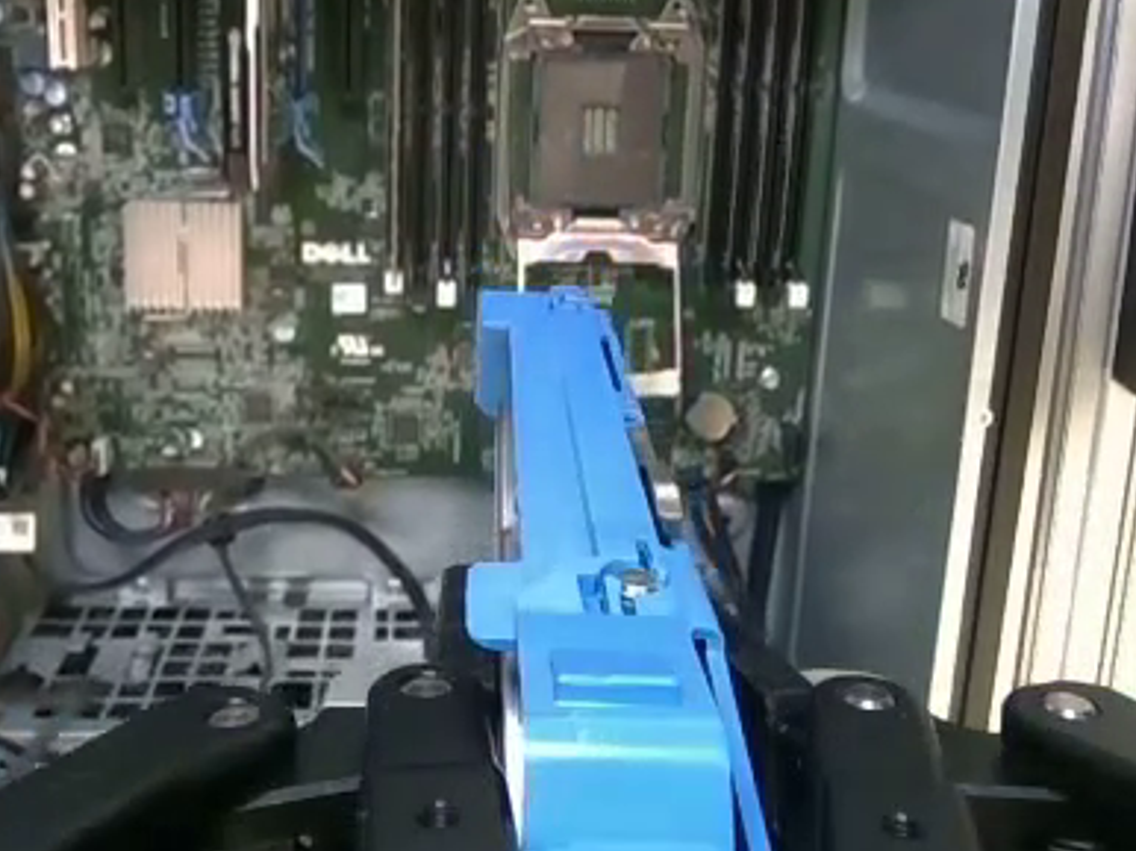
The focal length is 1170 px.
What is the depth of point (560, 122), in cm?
45.0
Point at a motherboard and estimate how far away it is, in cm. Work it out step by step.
Position in the image: (381, 19)
Edges: (16, 100), (828, 77)
Size in the image = sqrt((828 - 16)^2 + (100 - 77)^2) = 812 px
Actual size ≈ 31.1 cm
Distance = focal length * actual size / size in the image = 1170 * 31.1 / 812 = 44.8 cm
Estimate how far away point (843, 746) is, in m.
0.100
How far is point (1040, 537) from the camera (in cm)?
53.8
